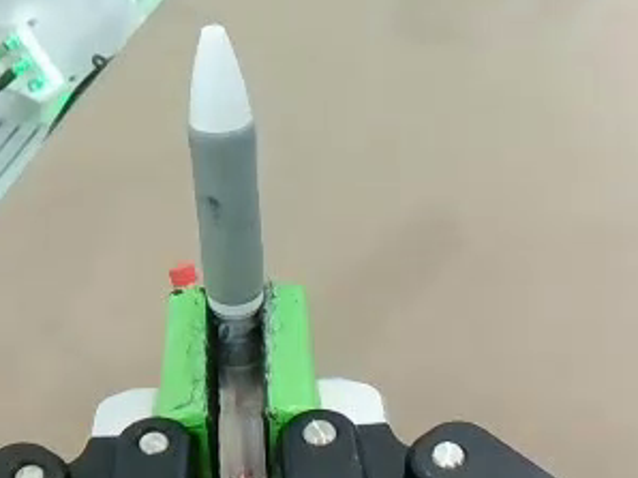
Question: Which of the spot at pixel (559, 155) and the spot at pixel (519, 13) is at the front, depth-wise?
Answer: The spot at pixel (559, 155) is nearer.

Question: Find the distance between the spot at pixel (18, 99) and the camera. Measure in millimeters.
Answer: I'd estimate 777 mm.

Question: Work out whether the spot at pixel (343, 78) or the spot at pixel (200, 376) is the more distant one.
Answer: The more distant is the spot at pixel (343, 78).

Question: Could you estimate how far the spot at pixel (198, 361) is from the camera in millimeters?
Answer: 121 mm, roughly.

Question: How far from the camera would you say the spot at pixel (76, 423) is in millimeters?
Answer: I'd say 358 mm.

